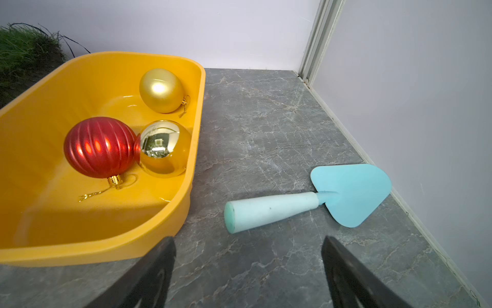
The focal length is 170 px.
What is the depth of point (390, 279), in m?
0.161
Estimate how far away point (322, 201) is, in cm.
19.9
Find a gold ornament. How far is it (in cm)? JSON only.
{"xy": [163, 142], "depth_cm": 17.1}
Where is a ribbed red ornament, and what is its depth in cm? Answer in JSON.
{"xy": [100, 140], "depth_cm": 15.9}
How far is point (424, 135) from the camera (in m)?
0.236
